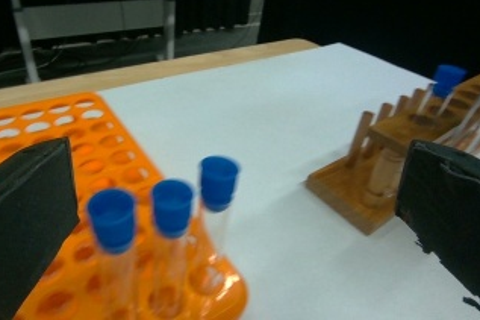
Input: Estimate the physical length of the blue cap at pixel x=109, y=207 from the picture. I need it in millimeters.
Output: Roughly 21 mm
Input: What would you say the width of the blue cap at pixel x=109, y=207 is (millimeters)?
Output: Roughly 13 mm
Input: Depth estimate for the blue cap at pixel x=109, y=207, please. I need it in millimeters.
Output: Roughly 111 mm
